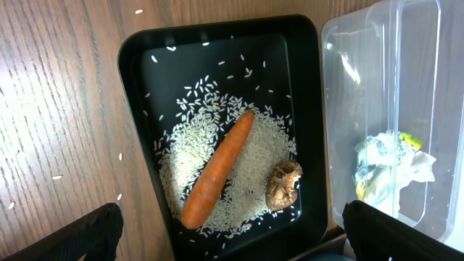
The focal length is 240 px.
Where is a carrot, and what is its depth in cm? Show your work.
Location: (200, 202)
Edges: (187, 228), (245, 112)
Span in the image = √((245 - 187)² + (228 - 112)²) = 130 px
True span ≈ 13.2 cm
Distance = focal length × true span / span in the image = 240 × 13.2 / 130 = 24.4 cm
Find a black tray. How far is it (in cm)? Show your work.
Location: (276, 40)
Edges: (144, 152), (323, 134)
Span in the image = √((323 - 144)² + (152 - 134)²) = 180 px
True span ≈ 19.1 cm
Distance = focal length × true span / span in the image = 240 × 19.1 / 180 = 25.5 cm
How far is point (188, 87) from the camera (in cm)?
23.0
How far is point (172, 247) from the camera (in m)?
0.25
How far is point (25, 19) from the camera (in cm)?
17.4
